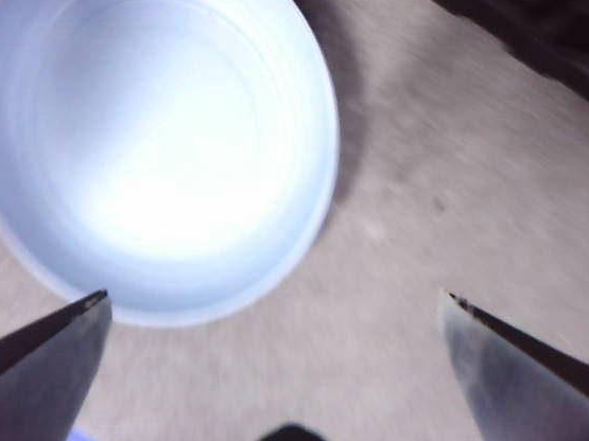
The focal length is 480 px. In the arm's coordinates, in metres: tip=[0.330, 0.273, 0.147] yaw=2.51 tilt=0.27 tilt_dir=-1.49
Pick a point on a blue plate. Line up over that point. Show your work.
Blue plate: pixel (150, 128)
Where the gripper would land: (322, 228)
Error right in the image ~ -0.099 m
Error up in the image ~ 0.048 m
Image right, in the arm's axes = (cos(yaw), sin(yaw)) = (cos(2.51), sin(2.51)) = (-0.807, 0.590)
Image up, in the arm's axes = (-sin(yaw), cos(yaw)) = (-0.590, -0.807)
Move = error right * image right + error up * image up = -0.099 * (-0.807, 0.590) + 0.048 * (-0.590, -0.807) = (0.052, -0.097) m
Target = tip + move = (0.330, 0.273) + (0.052, -0.097) = (0.382, 0.176) m
Length of the move = sqrt(0.052**2 + (-0.097)**2) = 0.110 m
Lined up already (within 0.02 m)? 0.110 >= 0.02, so no
